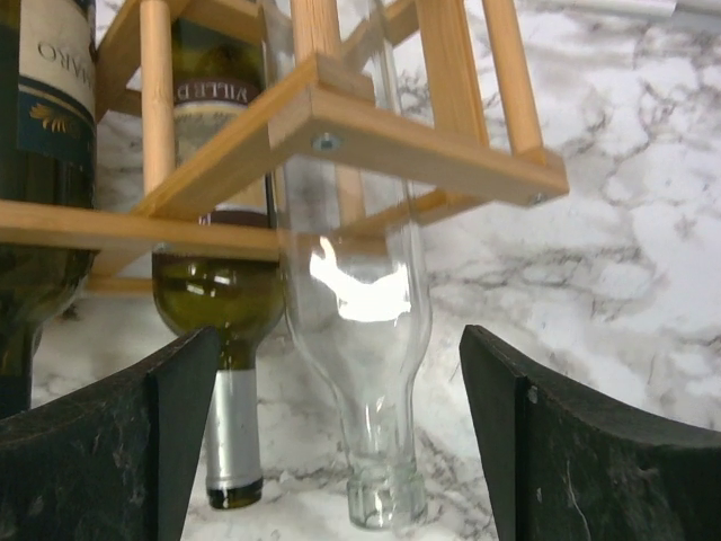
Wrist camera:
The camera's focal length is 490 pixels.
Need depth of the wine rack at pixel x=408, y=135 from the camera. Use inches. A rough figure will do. Maybe 5 in.
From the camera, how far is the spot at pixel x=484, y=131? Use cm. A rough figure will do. Somewhere near 20 cm.
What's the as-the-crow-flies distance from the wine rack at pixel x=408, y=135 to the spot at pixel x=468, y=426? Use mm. Around 246 mm, point to point.
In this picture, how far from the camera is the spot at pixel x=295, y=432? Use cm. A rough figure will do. The spot at pixel x=295, y=432 sits about 33 cm away.
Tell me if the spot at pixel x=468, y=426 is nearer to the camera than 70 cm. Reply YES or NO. YES
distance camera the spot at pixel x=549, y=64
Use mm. About 375 mm.
